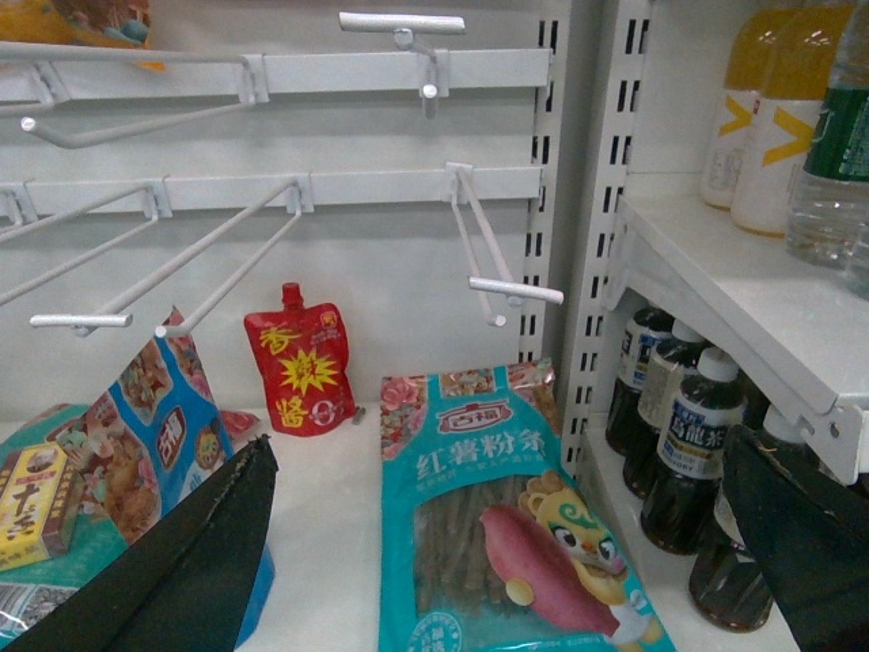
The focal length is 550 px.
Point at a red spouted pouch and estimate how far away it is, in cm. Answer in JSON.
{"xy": [300, 345], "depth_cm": 56.0}
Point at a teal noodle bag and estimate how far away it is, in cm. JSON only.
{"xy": [498, 560], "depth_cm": 40.6}
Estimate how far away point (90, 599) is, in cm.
6.3
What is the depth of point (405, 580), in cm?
42.0
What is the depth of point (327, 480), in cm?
54.5
